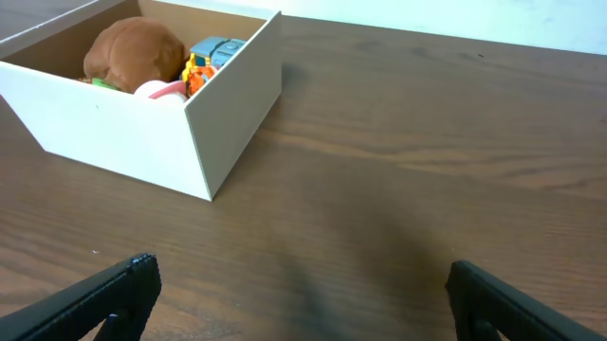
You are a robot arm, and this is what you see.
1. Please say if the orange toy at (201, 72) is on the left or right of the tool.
For the orange toy at (201, 72), it's left.
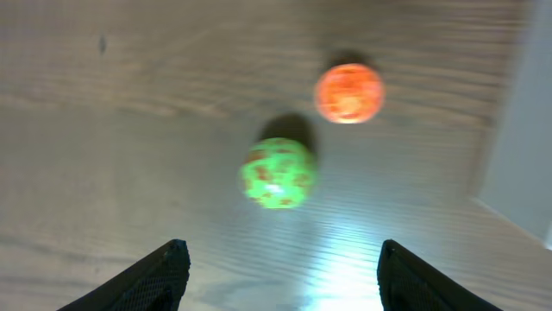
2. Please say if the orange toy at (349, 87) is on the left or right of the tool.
For the orange toy at (349, 87), it's right.
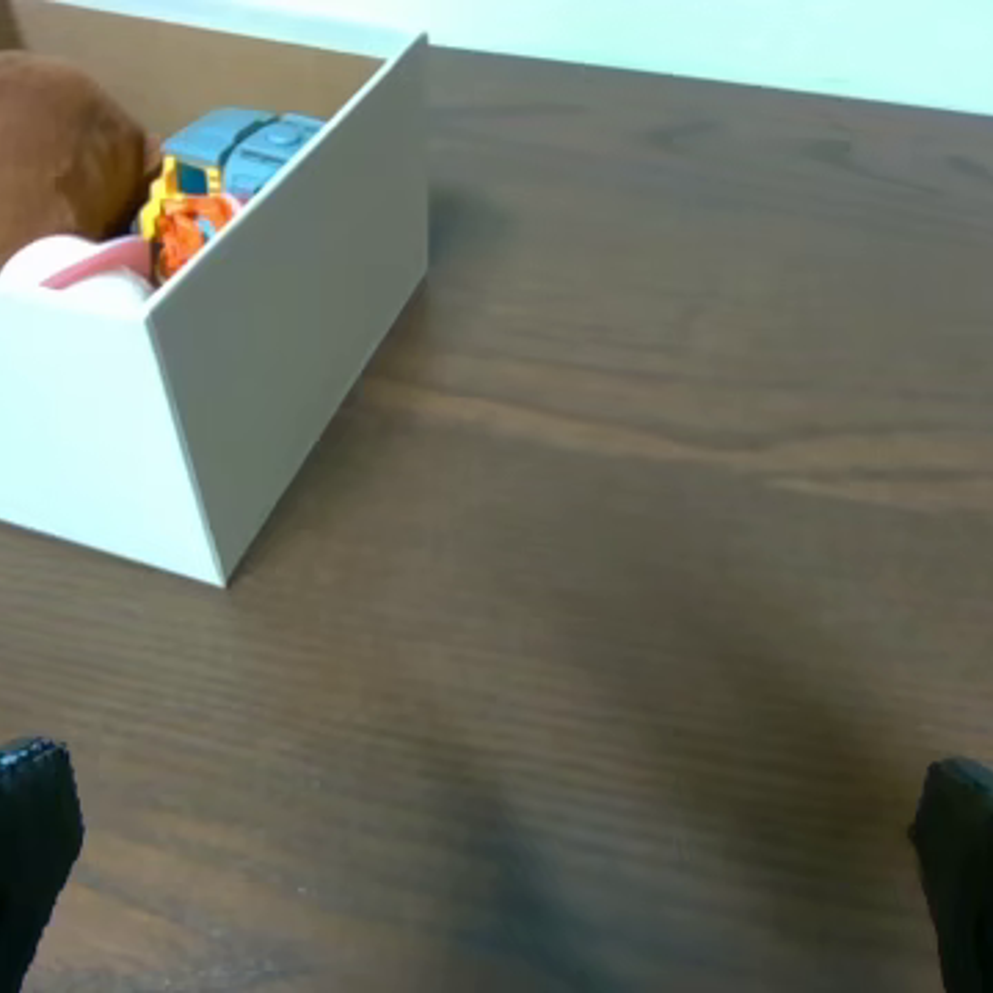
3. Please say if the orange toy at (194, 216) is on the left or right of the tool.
For the orange toy at (194, 216), it's left.
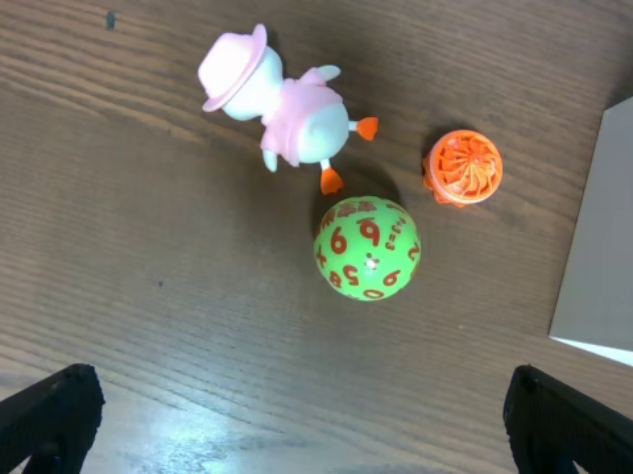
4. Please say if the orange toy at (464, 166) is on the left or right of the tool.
For the orange toy at (464, 166), it's right.
